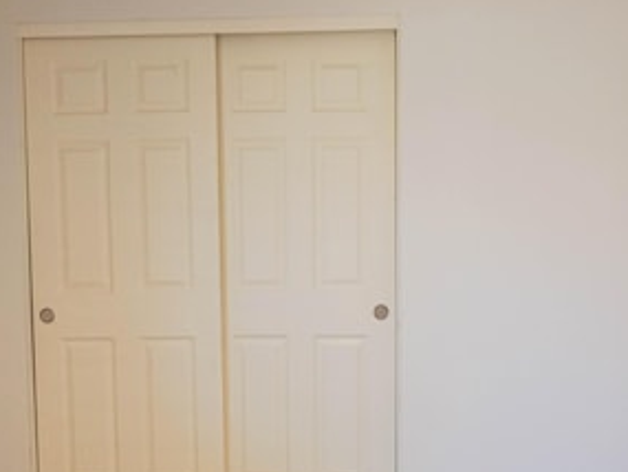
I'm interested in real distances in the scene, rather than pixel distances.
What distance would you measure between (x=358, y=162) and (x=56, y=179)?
4.03 feet

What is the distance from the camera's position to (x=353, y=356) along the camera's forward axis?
3.95 metres

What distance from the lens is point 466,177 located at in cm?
386

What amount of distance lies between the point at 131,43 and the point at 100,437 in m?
1.61

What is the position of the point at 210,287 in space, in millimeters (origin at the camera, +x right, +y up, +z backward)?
(-424, -212, -3918)

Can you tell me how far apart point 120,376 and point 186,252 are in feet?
1.91

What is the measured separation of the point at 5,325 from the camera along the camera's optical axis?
3884mm

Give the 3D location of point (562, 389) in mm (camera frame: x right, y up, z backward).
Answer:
(990, -612, -3868)

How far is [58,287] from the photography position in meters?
3.92

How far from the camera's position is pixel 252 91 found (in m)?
3.95

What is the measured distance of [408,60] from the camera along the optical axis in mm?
3860

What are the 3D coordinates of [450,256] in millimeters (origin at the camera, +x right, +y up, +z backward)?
(538, -86, -3859)

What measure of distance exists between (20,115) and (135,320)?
946 millimetres

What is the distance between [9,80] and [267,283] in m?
1.32

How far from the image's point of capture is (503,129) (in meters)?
3.86

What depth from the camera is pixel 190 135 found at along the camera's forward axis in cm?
391

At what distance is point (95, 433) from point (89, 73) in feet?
4.82

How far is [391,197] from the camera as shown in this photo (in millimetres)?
3933
